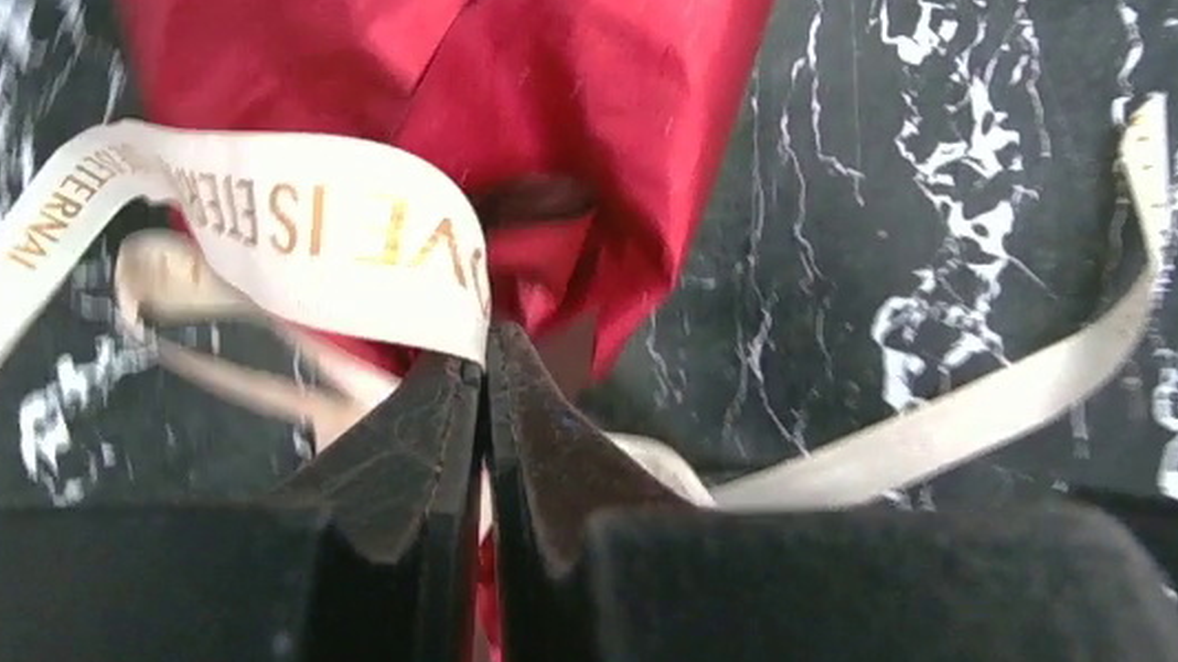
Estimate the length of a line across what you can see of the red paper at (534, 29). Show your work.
Real size ~ 17.0 cm
Edges: (126, 32), (761, 28)
Size in the image = sqrt((761 - 126)**2 + (32 - 28)**2) = 635 px
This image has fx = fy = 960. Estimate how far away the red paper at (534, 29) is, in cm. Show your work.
Distance = focal length * real size / size in the image = 960 * 17.0 / 635 = 25.7 cm
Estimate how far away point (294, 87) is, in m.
0.26
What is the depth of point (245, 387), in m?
0.34
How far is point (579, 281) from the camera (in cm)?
28.1
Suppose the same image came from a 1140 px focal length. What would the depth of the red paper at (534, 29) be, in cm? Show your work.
Distance = focal length * real size / size in the image = 1140 * 17.0 / 635 = 30.5 cm
